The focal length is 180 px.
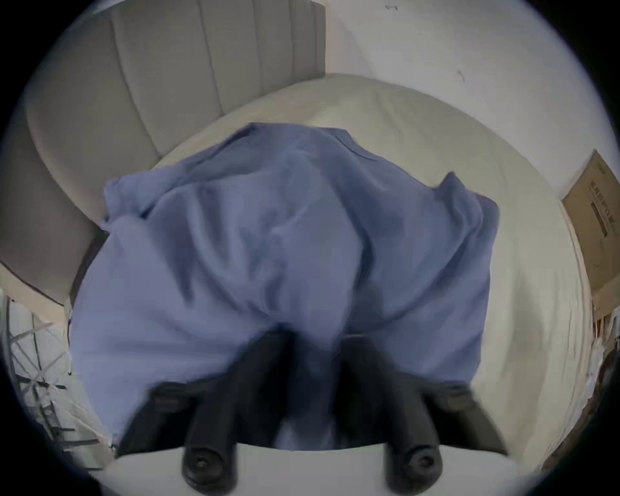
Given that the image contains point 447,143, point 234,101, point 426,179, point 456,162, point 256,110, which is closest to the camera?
point 426,179

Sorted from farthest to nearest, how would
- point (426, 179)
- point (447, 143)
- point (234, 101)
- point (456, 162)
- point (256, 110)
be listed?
point (234, 101) → point (256, 110) → point (447, 143) → point (456, 162) → point (426, 179)

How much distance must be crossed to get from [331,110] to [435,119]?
0.258 meters

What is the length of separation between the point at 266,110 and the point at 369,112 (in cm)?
18.6

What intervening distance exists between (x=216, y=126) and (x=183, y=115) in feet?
0.251

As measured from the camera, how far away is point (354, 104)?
0.277 metres

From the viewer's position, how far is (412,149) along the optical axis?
196 millimetres

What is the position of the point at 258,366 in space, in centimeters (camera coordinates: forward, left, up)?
(6.4, 2.2, -4.9)

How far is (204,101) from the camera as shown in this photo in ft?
0.795

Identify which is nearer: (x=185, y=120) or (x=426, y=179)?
(x=426, y=179)

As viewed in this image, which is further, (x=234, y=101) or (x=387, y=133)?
(x=234, y=101)

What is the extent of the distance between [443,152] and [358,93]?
11.09 inches

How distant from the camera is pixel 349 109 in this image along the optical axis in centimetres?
26.0

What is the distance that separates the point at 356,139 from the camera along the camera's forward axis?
20.0 cm

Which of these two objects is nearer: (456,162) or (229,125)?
(456,162)

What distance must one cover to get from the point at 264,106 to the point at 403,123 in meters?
0.260

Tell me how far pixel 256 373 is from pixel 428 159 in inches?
10.66

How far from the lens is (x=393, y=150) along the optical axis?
19.1 cm

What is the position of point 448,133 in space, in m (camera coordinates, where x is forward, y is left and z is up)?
(0.249, -0.274, 0.230)

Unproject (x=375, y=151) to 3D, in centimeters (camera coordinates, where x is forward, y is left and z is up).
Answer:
(18.8, -7.6, 11.4)

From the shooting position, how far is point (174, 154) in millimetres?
214

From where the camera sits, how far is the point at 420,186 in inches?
6.31

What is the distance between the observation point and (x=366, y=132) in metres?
0.212
